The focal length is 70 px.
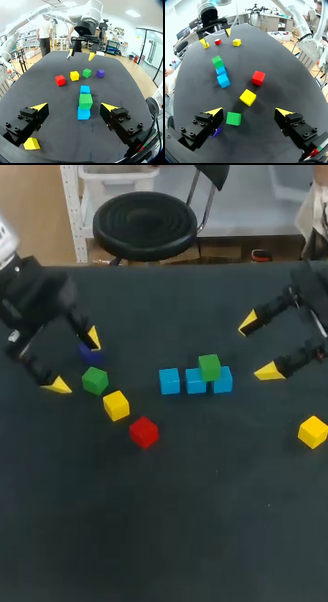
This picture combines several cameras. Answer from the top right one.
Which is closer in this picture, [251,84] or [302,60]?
[251,84]

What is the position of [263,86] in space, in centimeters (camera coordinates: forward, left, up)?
(22.2, -5.3, -1.6)

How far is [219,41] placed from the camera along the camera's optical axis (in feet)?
1.225

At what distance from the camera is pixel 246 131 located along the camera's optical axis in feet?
0.521

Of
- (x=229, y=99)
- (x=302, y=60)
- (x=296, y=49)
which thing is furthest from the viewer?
(x=296, y=49)

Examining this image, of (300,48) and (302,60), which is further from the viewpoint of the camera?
(302,60)

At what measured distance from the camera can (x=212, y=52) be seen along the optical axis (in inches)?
13.88

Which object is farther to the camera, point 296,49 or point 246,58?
point 296,49

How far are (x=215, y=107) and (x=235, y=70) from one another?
14.8 centimetres

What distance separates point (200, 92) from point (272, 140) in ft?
0.944

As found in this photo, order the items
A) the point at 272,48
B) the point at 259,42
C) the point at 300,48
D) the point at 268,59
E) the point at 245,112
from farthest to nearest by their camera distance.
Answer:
1. the point at 300,48
2. the point at 259,42
3. the point at 272,48
4. the point at 268,59
5. the point at 245,112

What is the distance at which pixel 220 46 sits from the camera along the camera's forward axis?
1.220 ft

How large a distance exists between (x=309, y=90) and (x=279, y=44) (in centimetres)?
29.8

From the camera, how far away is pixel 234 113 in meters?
0.160

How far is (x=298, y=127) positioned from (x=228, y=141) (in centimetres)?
18.6

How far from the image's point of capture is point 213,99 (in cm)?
21.3

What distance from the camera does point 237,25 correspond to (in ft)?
1.911

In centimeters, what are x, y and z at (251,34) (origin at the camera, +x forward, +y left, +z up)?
(41.7, -2.9, 32.2)

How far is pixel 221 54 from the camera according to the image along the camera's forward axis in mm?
326

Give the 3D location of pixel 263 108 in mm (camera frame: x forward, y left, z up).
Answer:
(187, -47, -77)

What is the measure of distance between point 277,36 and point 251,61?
1830 millimetres

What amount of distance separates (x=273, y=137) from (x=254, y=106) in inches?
4.31

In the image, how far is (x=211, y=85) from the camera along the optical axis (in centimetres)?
24.2
